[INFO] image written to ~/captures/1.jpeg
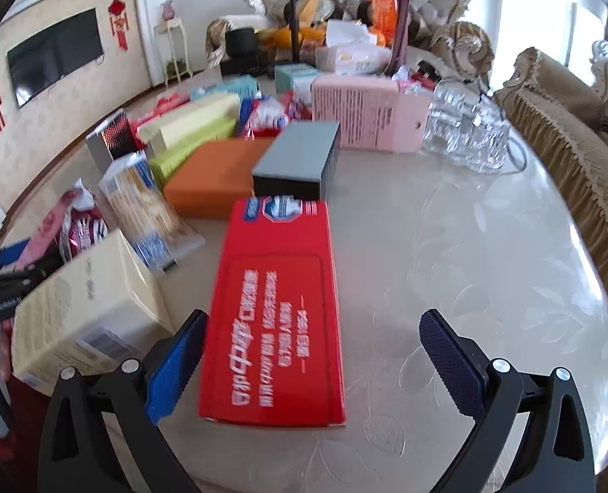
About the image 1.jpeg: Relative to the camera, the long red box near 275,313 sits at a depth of 0.087 metres.
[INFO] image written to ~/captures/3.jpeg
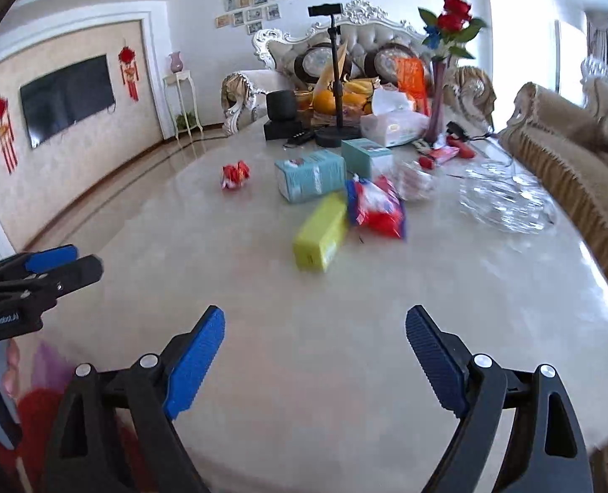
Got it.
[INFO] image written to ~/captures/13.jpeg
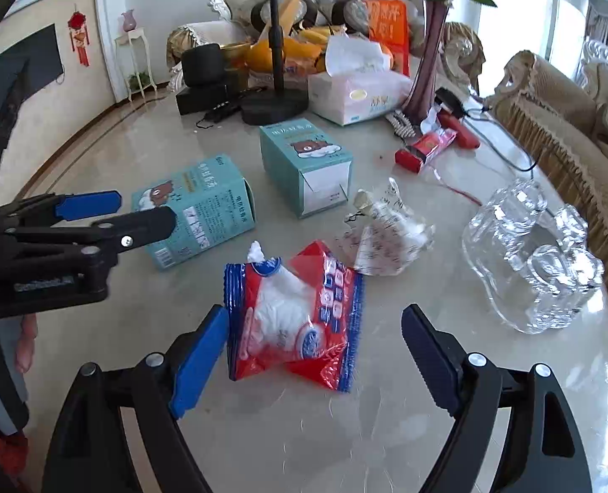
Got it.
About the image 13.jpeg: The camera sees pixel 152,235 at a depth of 0.107 metres.
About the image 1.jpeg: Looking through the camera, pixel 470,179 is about 0.189 metres away.
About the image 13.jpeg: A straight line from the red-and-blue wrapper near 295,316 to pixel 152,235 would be 0.078 metres long.
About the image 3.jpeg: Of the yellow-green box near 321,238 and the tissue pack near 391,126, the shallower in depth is the yellow-green box.
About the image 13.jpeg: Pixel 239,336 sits 0.111 metres from the camera.
